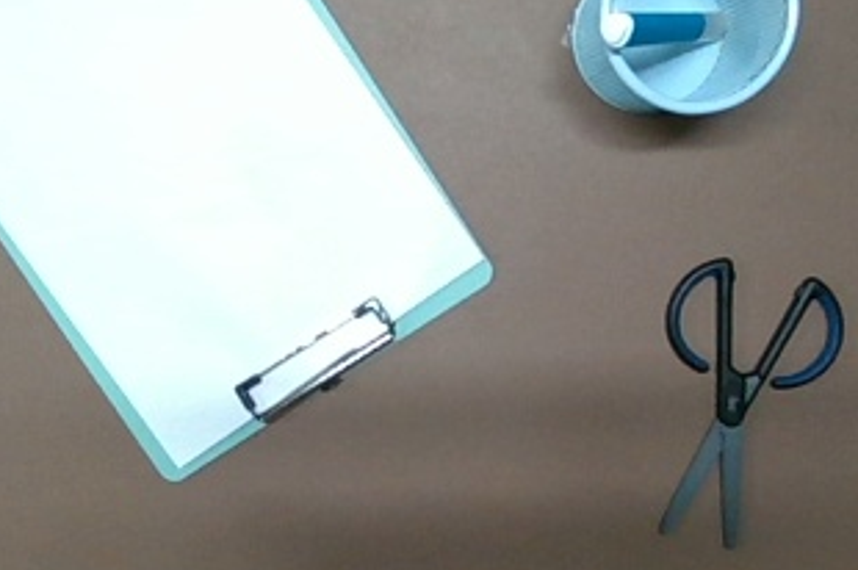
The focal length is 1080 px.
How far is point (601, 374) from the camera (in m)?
0.602
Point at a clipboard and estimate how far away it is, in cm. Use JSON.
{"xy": [125, 67], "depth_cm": 58.5}
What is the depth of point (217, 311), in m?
0.601
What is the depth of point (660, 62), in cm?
57.4
